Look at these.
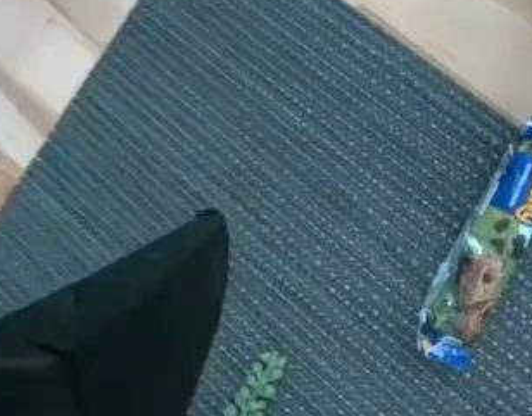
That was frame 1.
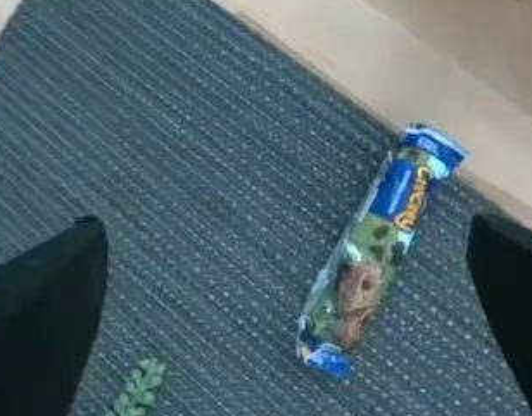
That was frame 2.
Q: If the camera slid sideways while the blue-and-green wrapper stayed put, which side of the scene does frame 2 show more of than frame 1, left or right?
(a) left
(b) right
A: b
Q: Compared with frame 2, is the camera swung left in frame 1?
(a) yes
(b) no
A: a
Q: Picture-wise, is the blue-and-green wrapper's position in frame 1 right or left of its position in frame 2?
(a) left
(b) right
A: b
